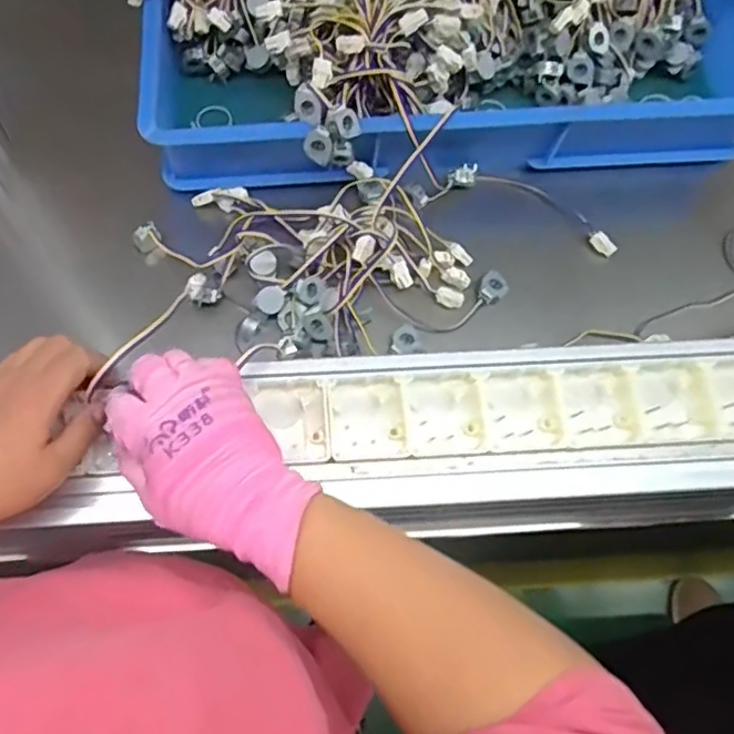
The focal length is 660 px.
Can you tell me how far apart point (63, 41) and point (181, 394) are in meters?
0.912

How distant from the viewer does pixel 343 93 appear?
1.931 ft

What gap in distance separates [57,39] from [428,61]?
698 mm

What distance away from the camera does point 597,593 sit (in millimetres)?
1375

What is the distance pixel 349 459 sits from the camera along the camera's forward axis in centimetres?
43.1

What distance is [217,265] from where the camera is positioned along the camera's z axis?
0.595 meters

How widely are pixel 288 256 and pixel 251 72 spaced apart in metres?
0.235

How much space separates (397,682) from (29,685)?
0.541 ft

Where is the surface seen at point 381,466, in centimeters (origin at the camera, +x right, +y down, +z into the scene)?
(0.8, 6.2, 43.4)

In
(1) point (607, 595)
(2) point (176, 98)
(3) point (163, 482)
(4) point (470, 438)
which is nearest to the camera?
(3) point (163, 482)

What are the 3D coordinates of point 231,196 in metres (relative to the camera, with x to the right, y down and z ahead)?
(-0.134, -0.167, 0.626)

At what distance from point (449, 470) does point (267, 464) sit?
131mm

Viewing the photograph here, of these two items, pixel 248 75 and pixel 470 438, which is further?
pixel 248 75

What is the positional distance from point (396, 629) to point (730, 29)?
69.0 centimetres

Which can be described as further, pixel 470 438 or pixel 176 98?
pixel 176 98

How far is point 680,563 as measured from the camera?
137.4 centimetres

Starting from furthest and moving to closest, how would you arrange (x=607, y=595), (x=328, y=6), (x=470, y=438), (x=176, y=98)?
(x=607, y=595)
(x=176, y=98)
(x=328, y=6)
(x=470, y=438)

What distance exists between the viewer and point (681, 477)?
451mm

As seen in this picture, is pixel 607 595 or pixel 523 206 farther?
pixel 607 595

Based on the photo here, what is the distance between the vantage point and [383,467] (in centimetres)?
43.4

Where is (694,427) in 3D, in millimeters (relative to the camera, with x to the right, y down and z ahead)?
(211, 37, 463)

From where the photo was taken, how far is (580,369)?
0.465m

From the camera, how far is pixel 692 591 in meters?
1.372
